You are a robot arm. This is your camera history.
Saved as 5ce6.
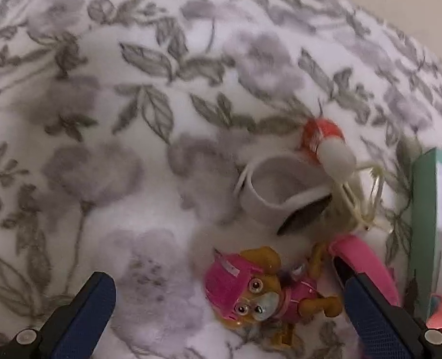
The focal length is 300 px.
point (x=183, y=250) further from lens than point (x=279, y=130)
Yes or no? No.
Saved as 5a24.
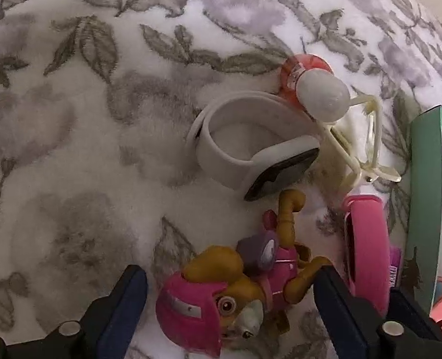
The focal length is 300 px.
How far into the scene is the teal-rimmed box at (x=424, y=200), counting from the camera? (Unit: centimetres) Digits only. 15.7
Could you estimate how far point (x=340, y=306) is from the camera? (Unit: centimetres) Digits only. 8.5
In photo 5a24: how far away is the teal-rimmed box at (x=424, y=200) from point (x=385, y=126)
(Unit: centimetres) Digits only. 5.9
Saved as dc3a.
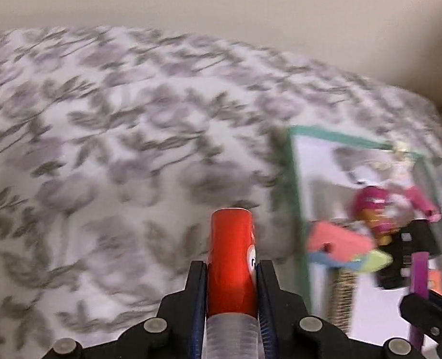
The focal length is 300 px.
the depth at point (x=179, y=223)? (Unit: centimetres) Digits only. 28.1
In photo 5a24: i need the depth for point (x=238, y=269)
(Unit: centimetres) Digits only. 10.4
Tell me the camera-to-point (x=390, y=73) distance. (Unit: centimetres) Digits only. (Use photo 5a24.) 19.7
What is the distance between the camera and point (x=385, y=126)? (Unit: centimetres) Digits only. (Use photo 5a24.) 18.2
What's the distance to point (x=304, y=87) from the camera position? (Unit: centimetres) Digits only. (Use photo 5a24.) 11.4
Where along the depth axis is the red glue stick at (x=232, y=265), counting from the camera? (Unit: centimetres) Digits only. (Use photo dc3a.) 11.1
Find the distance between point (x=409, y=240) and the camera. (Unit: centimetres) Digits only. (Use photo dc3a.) 27.6
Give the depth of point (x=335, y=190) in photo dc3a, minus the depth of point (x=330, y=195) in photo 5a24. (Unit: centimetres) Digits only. 14.5
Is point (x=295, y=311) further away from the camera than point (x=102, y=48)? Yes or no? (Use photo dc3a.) No.
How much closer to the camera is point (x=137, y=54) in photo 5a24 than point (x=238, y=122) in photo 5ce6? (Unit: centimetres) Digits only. 6.0
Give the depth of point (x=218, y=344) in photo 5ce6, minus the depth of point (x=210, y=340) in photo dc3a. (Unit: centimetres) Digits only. 5.2
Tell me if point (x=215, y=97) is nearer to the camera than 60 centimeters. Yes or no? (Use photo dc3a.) Yes.
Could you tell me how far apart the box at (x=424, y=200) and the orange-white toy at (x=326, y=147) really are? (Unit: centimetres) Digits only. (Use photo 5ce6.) 11.6
